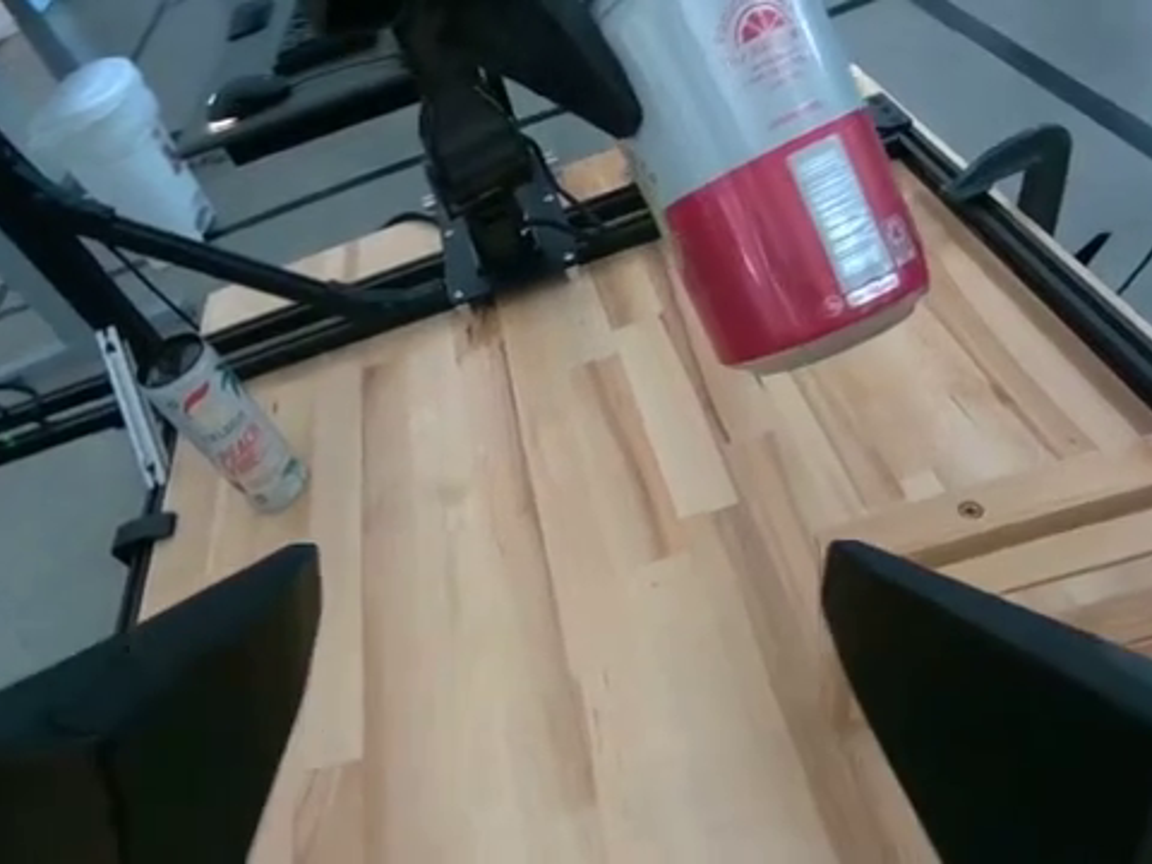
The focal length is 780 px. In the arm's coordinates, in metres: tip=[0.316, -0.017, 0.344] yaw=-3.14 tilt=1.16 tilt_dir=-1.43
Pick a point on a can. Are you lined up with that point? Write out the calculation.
Can: pixel (762, 169)
Spot straight below the gripper: below the picture
Offset right in the picture ≈ 0.053 m
Offset up in the picture ≈ 0.138 m
Picture right, in the arm's axes = (cos(yaw), sin(yaw)) = (cos(-3.14), sin(-3.14)) = (-1.000, -0.002)
Picture up, in the arm's axes = (-sin(yaw), cos(yaw)) = (0.002, -1.000)
Move = offset right * picture right + offset up * picture up = 0.053 * (-1.000, -0.002) + 0.138 * (0.002, -1.000) = (-0.053, -0.138) m
Goal = tip + move = (0.316, -0.017) + (-0.053, -0.138) = (0.263, -0.155) m
Distance to move = sqrt((-0.053)^2 + (-0.138)^2) = 0.148 m
Lined up (within 0.02 m)? 0.148 >= 0.02, so no
